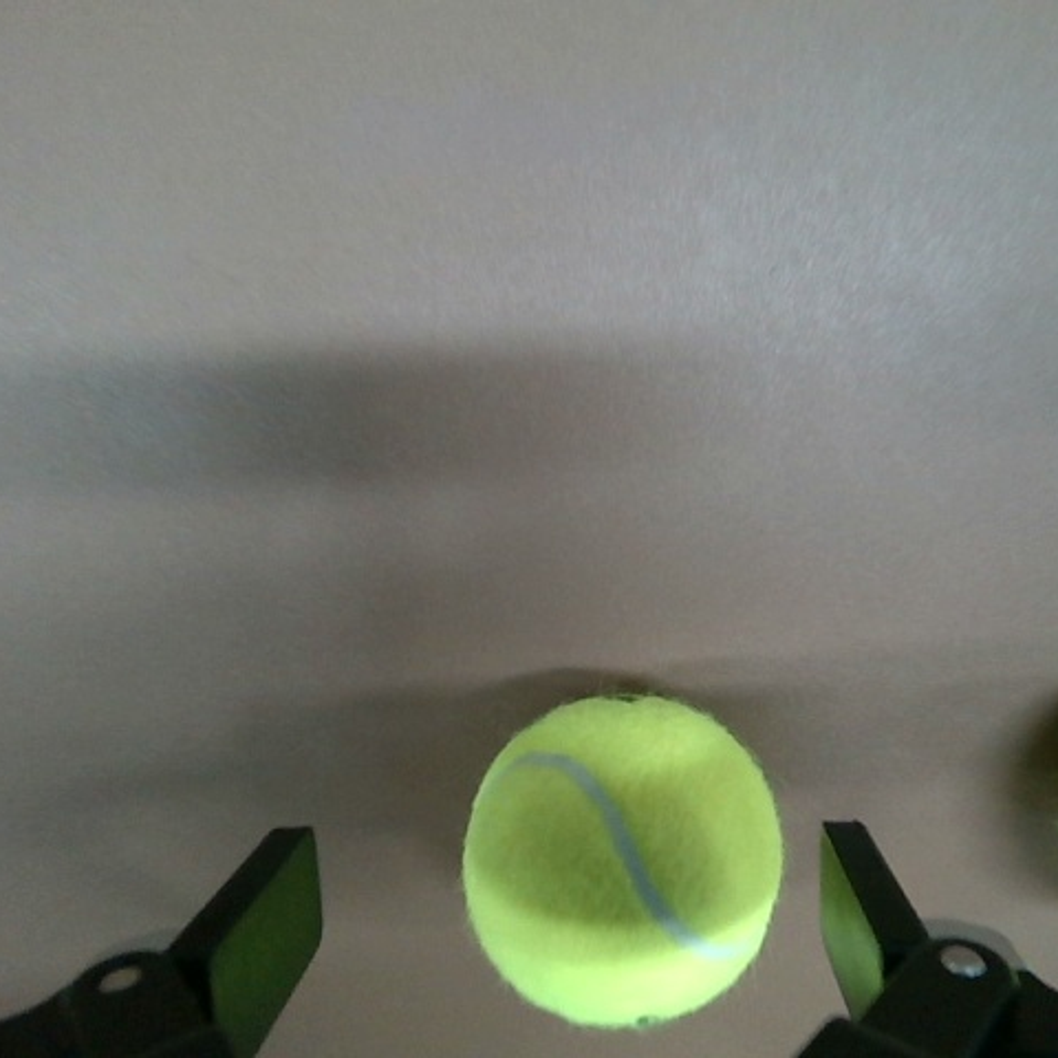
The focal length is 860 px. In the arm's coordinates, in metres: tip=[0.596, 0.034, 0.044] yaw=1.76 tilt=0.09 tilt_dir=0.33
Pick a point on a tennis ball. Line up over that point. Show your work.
Tennis ball: pixel (622, 889)
Where the gripper would land: (571, 843)
Gap right in the image ≈ 0.010 m
Gap up in the image ≈ 0.000 m
Image right, in the arm's axes = (cos(yaw), sin(yaw)) = (cos(1.76), sin(1.76)) = (-0.188, 0.982)
Image up, in the arm's axes = (-sin(yaw), cos(yaw)) = (-0.982, -0.188)
Move = gap right * image right + gap up * image up = 0.010 * (-0.188, 0.982) + 0.000 * (-0.982, -0.188) = (-0.002, 0.010) m
Goal = tip + move = (0.596, 0.034) + (-0.002, 0.010) = (0.594, 0.044) m
Distance to move = sqrt((-0.002)^2 + 0.010^2) = 0.010 m
Lined up to begin with (within 0.02 m)? 0.010 < 0.02, so yes
